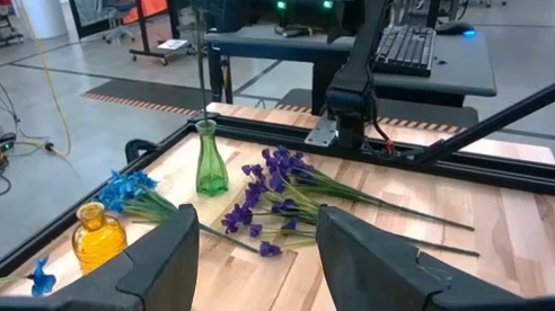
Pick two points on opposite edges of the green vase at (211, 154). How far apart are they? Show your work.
Actual size ≈ 13.7 cm
Opposite edges: (211, 119), (212, 195)
Size in the image = sqrt((212 - 211)^2 + (195 - 119)^2) = 76 px
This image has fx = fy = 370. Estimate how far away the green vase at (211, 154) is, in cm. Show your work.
Distance = focal length * actual size / size in the image = 370 * 13.7 / 76 = 66.7 cm
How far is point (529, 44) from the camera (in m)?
3.830
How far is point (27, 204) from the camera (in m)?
2.160
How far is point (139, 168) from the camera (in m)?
0.739
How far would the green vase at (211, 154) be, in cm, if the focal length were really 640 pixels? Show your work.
Distance = focal length * actual size / size in the image = 640 * 13.7 / 76 = 115.4 cm
